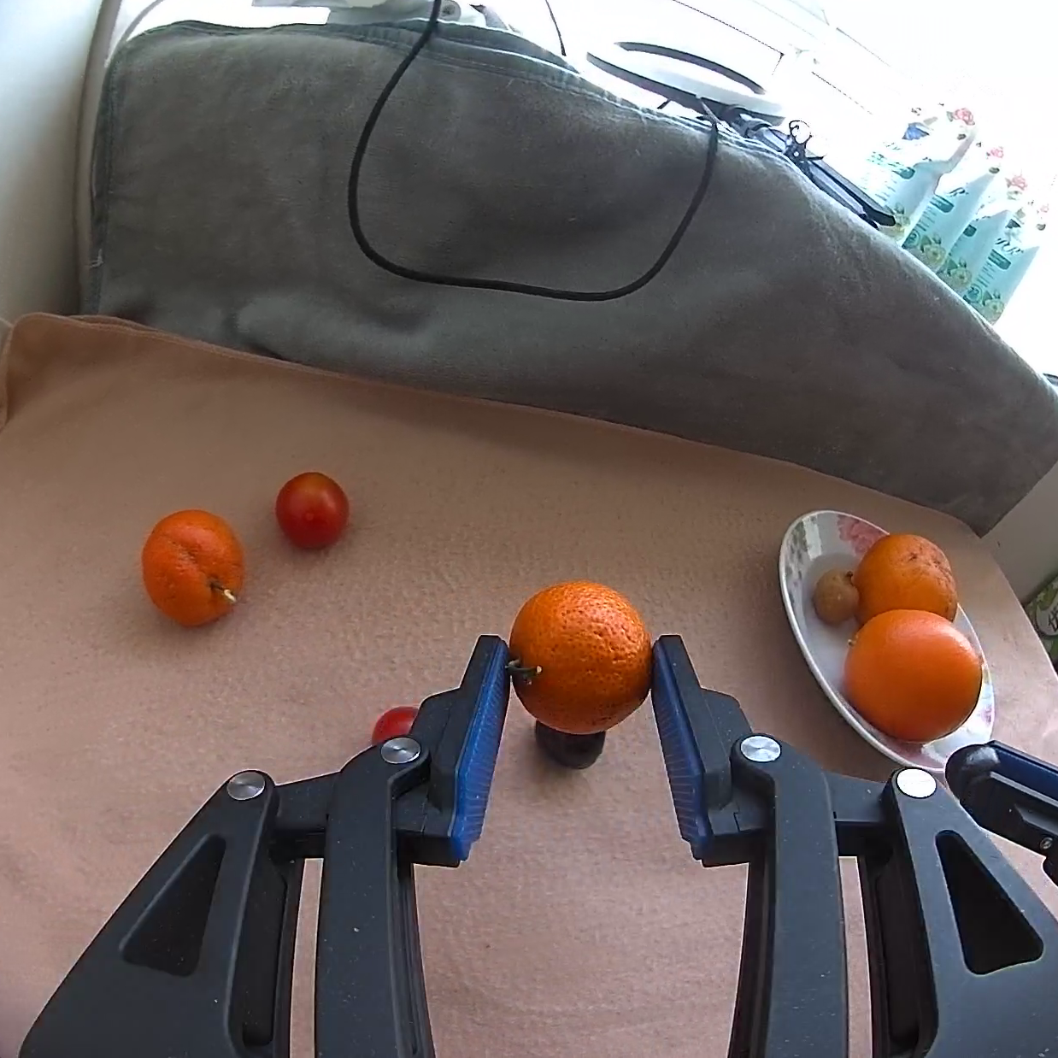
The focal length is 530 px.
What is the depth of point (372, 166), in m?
0.18
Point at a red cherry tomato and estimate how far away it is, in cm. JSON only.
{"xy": [313, 504], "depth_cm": 18.4}
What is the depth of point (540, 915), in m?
0.13
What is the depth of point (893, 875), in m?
0.05
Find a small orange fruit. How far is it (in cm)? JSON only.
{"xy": [578, 639], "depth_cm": 10.9}
